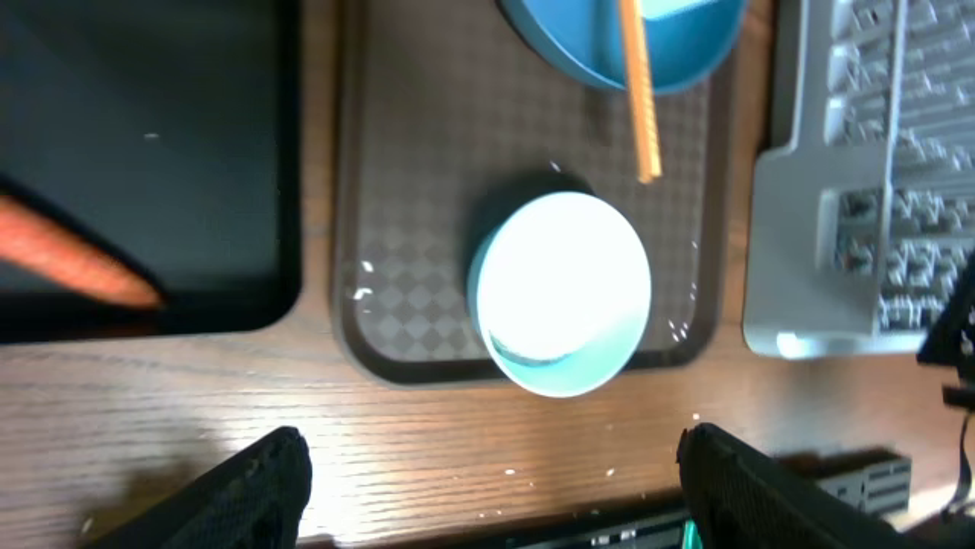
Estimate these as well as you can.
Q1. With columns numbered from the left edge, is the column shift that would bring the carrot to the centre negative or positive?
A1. Positive.

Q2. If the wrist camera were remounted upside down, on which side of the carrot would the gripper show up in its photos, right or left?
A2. Left.

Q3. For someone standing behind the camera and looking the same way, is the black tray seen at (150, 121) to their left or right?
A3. Left.

